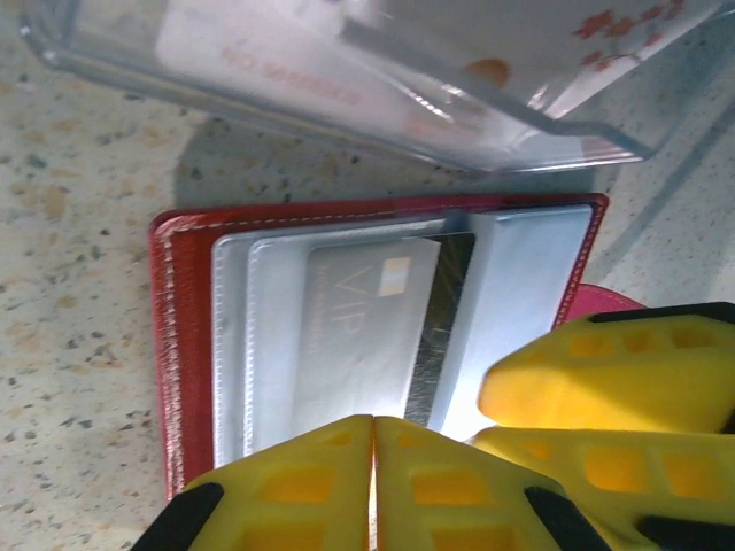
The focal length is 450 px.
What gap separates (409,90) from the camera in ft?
0.348

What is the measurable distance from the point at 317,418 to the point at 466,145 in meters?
0.087

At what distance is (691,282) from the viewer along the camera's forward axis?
278mm

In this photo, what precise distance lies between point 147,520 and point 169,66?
0.115 metres

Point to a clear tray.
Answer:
(346, 103)

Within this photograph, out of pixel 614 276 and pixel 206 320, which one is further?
pixel 614 276

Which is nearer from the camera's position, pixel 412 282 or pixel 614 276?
pixel 412 282

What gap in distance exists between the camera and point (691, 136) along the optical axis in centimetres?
19.4

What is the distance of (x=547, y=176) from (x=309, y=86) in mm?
93

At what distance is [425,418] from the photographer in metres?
0.157

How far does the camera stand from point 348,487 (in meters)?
0.062

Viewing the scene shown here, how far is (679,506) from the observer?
73 millimetres

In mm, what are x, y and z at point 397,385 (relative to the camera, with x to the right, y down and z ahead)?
(9, 34, 139)

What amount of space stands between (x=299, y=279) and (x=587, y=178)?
120 mm

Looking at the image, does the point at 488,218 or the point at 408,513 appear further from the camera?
the point at 488,218

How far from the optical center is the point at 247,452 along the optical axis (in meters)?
0.117

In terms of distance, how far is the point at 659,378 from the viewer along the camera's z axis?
0.104 meters

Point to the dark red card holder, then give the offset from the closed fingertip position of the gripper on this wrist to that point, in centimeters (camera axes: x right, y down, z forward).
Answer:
(185, 357), offset (-4.1, -1.6, 0.4)

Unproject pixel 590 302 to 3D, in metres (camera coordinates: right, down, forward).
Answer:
(0.096, 0.012, 0.191)
